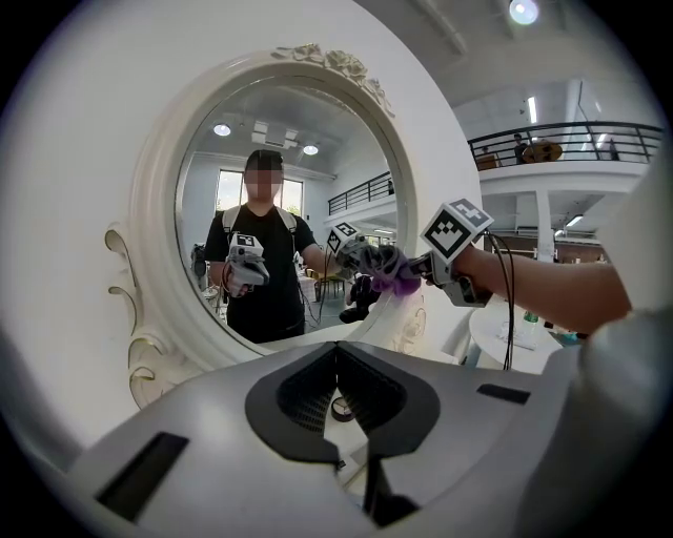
measured depth of the point at 398,315	0.34 metres
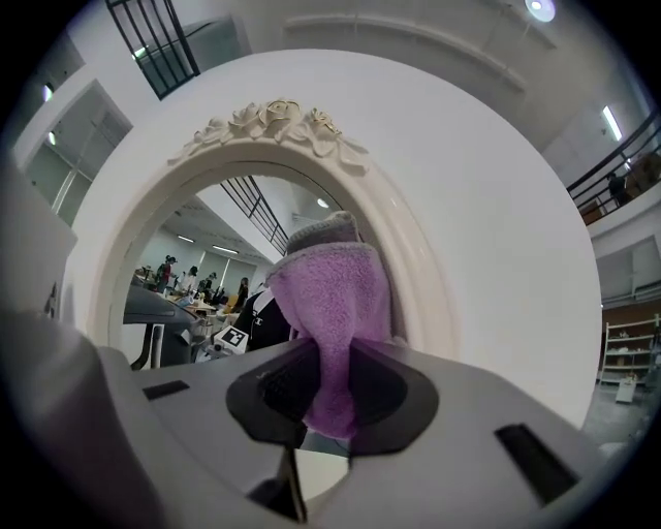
measured depth of the point at 377,404	0.07 metres
